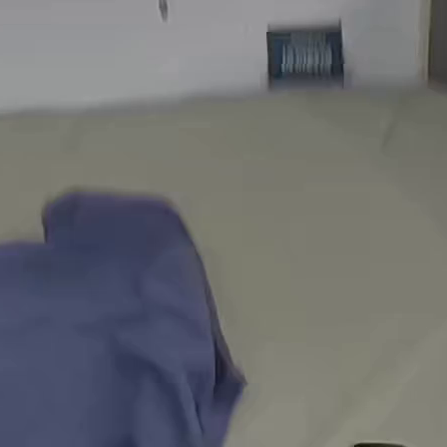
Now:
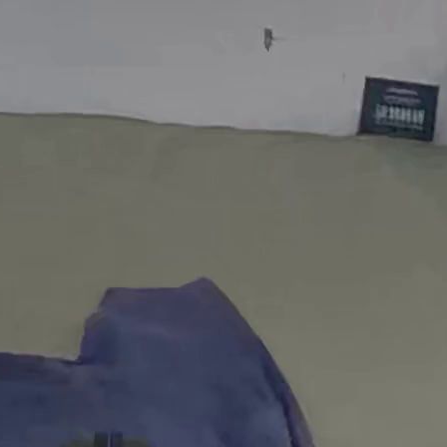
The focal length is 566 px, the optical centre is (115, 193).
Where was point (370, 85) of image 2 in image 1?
[273, 36]
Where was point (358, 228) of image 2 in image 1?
[266, 172]
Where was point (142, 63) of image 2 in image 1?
[46, 52]
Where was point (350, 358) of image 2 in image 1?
[258, 293]
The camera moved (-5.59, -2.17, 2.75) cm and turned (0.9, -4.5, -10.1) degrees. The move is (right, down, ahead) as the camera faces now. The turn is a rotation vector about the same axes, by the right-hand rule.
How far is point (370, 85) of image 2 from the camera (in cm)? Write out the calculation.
Match in image 1: (273, 36)
Lens distortion: too large to triangulate
Depth: about 112.0 cm
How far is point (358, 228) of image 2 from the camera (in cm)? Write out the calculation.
Match in image 1: (266, 172)
Lens distortion: too large to triangulate
Depth: about 68.9 cm
